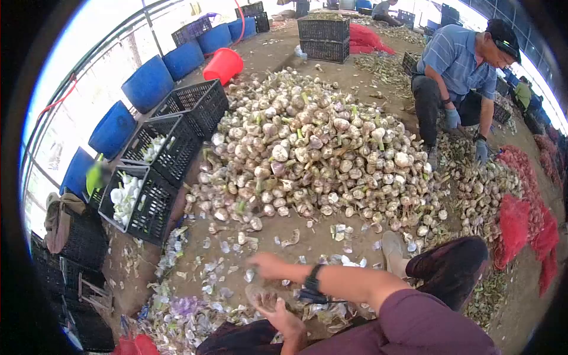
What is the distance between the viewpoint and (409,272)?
501mm

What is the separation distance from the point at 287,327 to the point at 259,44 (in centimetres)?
248.1

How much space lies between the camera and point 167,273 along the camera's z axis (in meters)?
0.653

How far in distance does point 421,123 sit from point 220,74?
1.434 meters

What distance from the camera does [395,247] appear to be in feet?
2.095

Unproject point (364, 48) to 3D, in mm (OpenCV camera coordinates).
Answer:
(773, -1594, 1660)

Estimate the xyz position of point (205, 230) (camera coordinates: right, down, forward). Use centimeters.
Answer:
(-46.1, 23.9, 77.6)

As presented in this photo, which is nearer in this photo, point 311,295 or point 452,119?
point 311,295

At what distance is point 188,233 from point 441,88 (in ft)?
5.072

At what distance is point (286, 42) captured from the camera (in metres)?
1.649

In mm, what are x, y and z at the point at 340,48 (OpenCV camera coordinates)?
(368, -1222, 1315)

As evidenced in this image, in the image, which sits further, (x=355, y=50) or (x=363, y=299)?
(x=355, y=50)

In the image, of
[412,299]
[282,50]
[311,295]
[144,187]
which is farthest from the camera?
[282,50]

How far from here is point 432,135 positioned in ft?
2.540

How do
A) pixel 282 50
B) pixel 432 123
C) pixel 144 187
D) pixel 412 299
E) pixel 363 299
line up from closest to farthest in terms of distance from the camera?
1. pixel 412 299
2. pixel 363 299
3. pixel 144 187
4. pixel 432 123
5. pixel 282 50

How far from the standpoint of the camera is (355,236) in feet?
2.435

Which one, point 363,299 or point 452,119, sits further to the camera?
point 452,119

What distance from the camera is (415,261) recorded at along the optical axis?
0.489 metres

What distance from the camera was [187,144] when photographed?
0.773 metres

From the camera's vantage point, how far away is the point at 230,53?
1068mm

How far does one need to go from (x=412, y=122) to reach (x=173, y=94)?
1.695m

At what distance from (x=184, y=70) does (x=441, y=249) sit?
8.153 feet

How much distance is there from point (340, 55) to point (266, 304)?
1.830m
